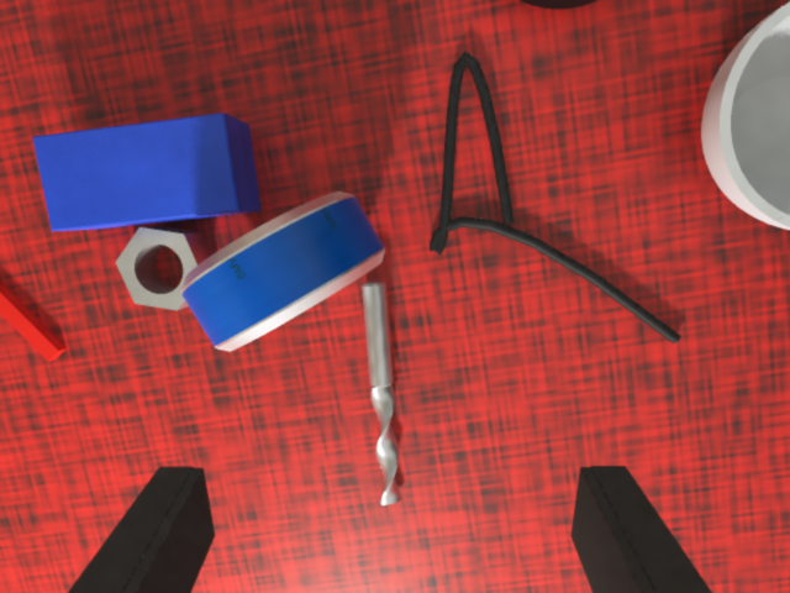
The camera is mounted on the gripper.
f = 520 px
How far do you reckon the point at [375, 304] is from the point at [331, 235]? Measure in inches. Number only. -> 2.8
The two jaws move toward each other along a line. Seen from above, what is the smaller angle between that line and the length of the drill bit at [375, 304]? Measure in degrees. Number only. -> 86
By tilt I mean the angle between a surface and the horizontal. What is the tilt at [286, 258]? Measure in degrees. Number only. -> 21
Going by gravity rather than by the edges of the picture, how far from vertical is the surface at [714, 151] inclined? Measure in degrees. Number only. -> 6
